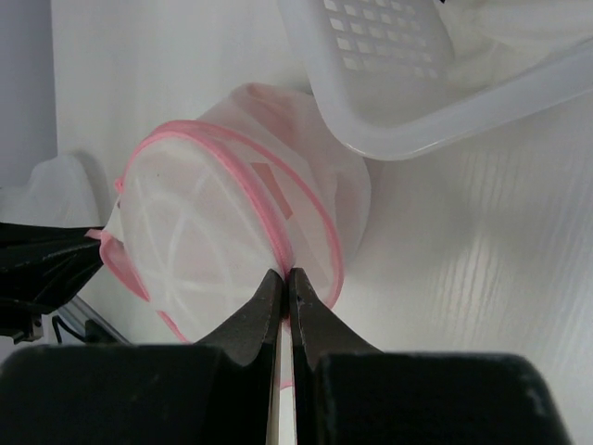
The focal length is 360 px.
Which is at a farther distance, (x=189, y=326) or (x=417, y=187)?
(x=417, y=187)

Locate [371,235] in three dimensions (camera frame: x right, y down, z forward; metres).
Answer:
(0.056, 0.007, 0.273)

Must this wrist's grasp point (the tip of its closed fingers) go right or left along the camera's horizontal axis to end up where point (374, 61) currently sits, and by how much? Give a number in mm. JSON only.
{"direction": "right", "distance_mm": 42}

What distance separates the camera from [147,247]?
0.20 m

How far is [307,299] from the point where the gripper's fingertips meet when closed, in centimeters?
4.4

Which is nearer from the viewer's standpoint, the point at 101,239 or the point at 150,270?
the point at 150,270

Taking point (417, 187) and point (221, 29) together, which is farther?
point (221, 29)

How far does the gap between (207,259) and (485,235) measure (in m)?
0.17

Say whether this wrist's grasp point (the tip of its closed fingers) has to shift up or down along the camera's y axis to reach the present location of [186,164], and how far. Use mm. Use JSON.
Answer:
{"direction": "up", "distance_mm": 48}

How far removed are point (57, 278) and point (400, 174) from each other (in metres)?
0.26

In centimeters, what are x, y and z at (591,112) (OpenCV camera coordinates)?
(15.2, -5.8, 18.4)

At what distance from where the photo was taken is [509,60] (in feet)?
0.61

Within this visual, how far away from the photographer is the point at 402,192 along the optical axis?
25.3 cm

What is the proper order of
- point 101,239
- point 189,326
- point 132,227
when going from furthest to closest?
point 101,239 → point 132,227 → point 189,326

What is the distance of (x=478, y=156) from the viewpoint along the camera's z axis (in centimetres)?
22.0

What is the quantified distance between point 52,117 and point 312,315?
793 mm

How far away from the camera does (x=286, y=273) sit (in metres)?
0.14

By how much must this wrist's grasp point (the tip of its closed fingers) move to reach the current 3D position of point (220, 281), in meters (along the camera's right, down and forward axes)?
(-0.030, 0.005, 0.016)

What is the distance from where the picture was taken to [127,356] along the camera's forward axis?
1.32 inches

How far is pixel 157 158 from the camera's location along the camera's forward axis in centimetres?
18.0

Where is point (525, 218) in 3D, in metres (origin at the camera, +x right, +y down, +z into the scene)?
(0.133, -0.004, 0.208)

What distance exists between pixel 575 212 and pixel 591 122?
47mm

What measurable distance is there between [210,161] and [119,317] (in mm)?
511

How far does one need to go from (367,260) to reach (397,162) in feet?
0.25

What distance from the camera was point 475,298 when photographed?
23.2 centimetres

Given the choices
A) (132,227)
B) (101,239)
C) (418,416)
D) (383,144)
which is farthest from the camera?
(101,239)

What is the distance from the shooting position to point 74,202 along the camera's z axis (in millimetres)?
510
